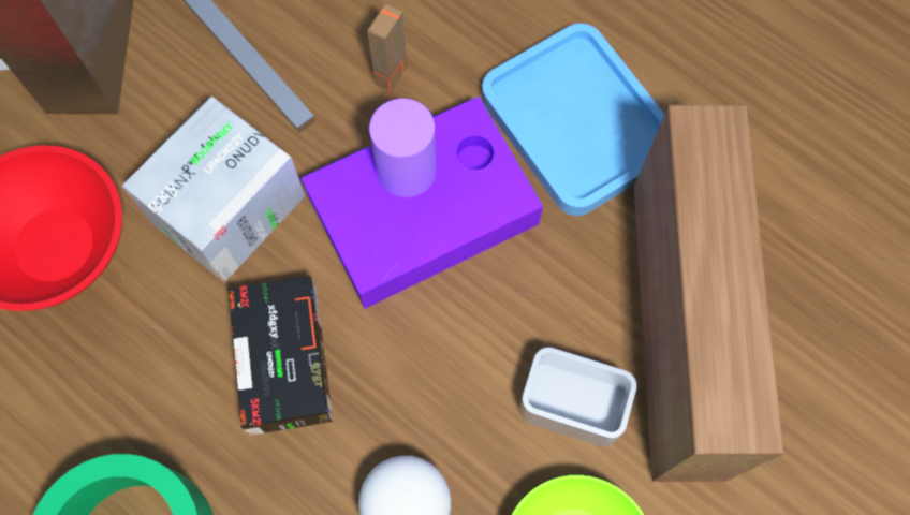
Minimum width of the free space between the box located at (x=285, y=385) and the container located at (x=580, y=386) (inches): 4.9
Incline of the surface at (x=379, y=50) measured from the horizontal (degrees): 90
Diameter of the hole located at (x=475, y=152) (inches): 1.0
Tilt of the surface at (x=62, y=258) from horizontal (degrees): 0
